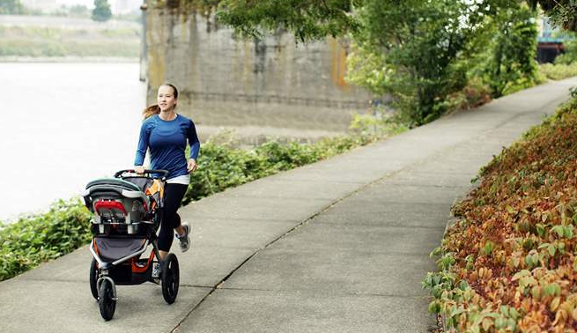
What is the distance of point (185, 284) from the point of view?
7.64m

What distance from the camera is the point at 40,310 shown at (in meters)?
6.88

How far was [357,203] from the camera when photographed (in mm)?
11770

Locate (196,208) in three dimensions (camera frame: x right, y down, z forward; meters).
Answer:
(-1.16, 0.53, 11.59)

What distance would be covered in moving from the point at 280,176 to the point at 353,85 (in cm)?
2319

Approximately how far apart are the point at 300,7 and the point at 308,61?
26.0 m

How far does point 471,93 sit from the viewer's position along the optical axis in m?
27.5

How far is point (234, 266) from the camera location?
828 cm

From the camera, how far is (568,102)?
19.1 meters

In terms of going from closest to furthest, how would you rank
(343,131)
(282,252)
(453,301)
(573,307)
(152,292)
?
(573,307) < (453,301) < (152,292) < (282,252) < (343,131)

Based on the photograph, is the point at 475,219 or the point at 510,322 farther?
the point at 475,219

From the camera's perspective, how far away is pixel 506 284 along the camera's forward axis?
218 inches

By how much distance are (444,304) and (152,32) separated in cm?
3510

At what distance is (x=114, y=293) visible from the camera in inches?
260

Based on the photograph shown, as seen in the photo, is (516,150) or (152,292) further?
(516,150)

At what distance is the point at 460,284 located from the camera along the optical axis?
235 inches

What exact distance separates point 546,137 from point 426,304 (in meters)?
6.79

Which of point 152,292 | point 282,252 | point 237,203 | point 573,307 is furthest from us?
point 237,203

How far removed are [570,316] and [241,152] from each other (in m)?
13.6

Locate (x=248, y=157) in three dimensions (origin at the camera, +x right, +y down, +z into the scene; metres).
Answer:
(-0.75, -0.17, 17.31)

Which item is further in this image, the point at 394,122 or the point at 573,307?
the point at 394,122

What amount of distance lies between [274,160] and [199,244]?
955cm

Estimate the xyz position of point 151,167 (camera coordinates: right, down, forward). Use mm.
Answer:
(-1112, 11, 7393)
